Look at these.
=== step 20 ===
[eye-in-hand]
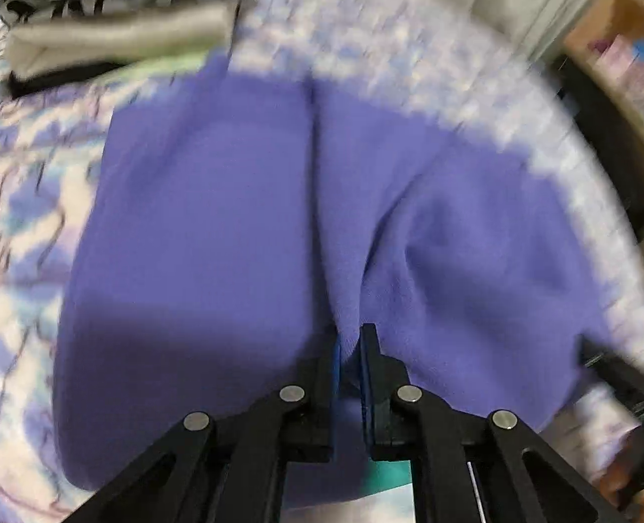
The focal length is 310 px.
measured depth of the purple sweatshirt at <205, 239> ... 137 mm
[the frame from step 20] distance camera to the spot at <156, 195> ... 139 mm
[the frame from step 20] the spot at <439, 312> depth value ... 144 mm
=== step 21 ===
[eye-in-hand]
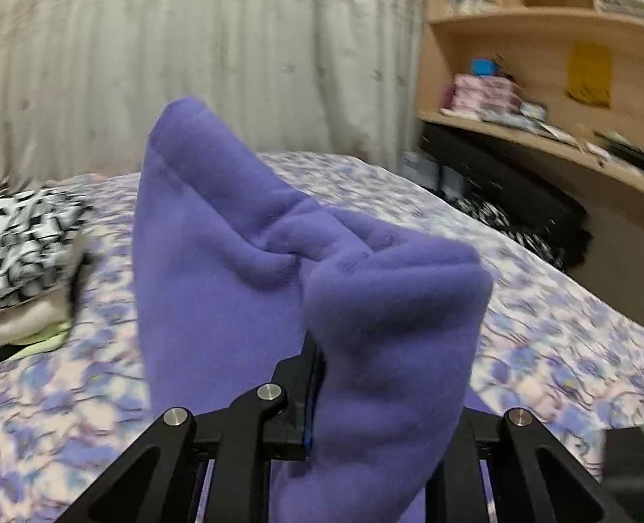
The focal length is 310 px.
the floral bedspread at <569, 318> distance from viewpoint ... 380 mm
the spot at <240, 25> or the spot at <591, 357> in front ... the spot at <591, 357>
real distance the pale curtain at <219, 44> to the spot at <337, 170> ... 755 mm
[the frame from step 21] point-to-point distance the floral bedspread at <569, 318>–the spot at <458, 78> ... 1140 mm
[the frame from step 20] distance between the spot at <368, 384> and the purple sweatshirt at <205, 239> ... 97 mm
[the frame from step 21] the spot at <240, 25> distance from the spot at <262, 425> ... 1392 mm
